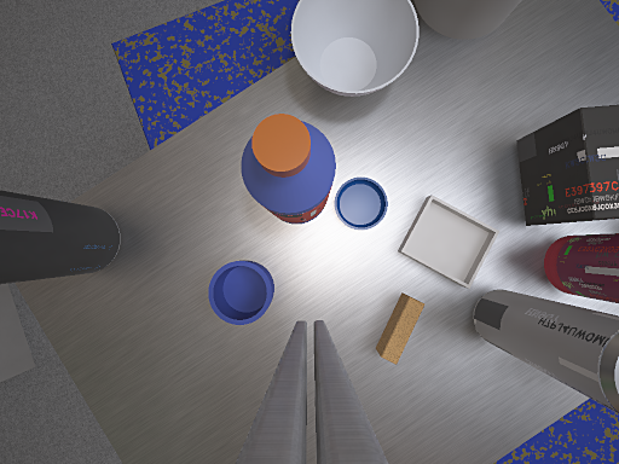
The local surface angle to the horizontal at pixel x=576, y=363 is 90°.
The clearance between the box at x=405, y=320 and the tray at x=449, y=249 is 1.3 in.
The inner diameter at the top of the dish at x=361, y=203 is 1.8 in.
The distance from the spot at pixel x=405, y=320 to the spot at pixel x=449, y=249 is 3.3 in.
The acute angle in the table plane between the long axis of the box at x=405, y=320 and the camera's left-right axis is 64°.
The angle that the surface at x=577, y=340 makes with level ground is 90°.
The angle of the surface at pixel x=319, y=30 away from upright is 31°.
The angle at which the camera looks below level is 87°.
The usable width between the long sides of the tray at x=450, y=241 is 2.2 in.
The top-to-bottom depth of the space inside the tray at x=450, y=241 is 0.4 in.
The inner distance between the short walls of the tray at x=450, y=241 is 2.6 in.
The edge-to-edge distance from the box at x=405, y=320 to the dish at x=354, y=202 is 2.7 in.
